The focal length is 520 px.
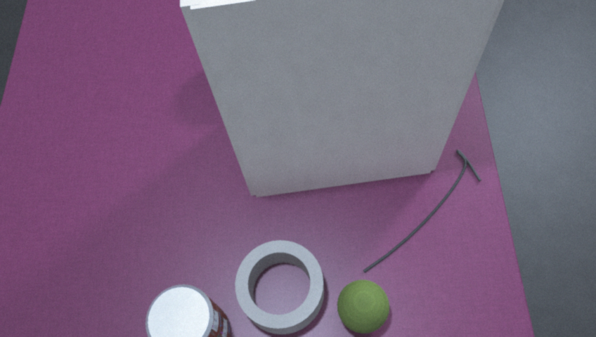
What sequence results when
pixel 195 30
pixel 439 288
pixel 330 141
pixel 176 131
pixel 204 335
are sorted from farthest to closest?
1. pixel 176 131
2. pixel 439 288
3. pixel 330 141
4. pixel 204 335
5. pixel 195 30

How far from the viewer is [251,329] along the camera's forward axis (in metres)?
0.650

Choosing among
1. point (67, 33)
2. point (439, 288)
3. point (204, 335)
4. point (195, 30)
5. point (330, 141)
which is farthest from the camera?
point (67, 33)

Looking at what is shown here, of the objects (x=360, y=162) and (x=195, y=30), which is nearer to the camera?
(x=195, y=30)

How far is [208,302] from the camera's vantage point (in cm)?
56.0

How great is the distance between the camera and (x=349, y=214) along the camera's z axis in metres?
0.709

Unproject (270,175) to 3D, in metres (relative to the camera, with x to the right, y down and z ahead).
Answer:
(-0.035, 0.009, 0.670)

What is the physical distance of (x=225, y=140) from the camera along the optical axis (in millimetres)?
771

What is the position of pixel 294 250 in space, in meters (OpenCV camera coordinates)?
(-0.004, 0.102, 0.642)

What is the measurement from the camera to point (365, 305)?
1.947 ft

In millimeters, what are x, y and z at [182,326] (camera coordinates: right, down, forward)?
(-123, 168, 549)

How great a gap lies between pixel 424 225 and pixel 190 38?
48.3cm

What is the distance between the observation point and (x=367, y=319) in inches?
23.36

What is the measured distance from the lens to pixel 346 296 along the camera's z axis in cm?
60.7

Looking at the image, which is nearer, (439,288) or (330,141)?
(330,141)

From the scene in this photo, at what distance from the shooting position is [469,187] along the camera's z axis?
0.715 m

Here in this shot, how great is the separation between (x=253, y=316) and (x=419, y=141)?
11.48 inches

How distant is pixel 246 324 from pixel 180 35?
1.600 ft

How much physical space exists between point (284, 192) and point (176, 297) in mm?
225

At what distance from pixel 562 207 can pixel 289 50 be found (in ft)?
4.029

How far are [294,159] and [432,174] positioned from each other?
214 mm

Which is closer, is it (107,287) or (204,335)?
(204,335)

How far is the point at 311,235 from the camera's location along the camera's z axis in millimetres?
699
